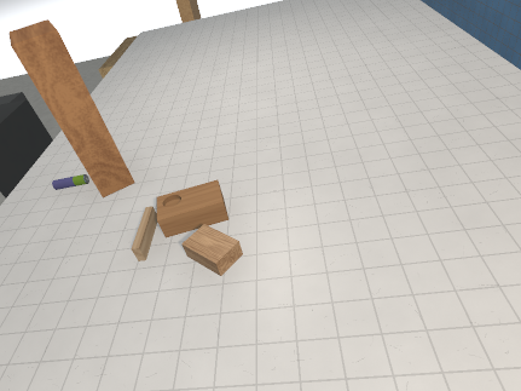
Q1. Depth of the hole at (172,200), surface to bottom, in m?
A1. About 0.006 metres.

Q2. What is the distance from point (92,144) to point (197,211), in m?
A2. About 0.173 metres.

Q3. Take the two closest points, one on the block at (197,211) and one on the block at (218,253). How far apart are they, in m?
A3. About 0.018 metres.

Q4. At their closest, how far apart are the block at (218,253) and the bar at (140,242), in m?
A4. About 0.047 metres.

